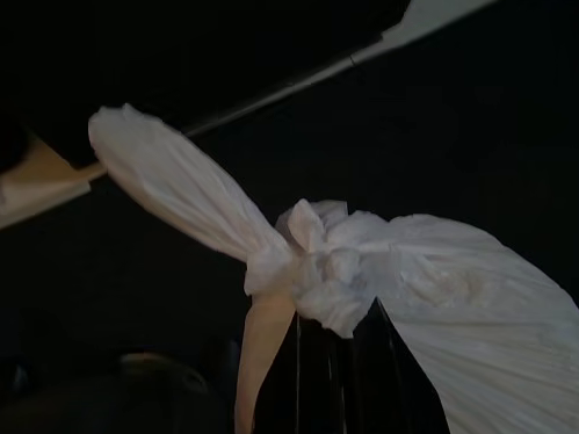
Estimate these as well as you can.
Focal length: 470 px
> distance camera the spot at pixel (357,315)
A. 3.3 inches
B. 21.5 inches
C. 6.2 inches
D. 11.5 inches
A. 3.3 inches
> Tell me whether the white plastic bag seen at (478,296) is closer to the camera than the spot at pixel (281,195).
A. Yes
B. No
A. Yes
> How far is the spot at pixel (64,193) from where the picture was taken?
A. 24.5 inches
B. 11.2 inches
A. 24.5 inches
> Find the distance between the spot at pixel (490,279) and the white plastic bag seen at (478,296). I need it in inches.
0.3 inches
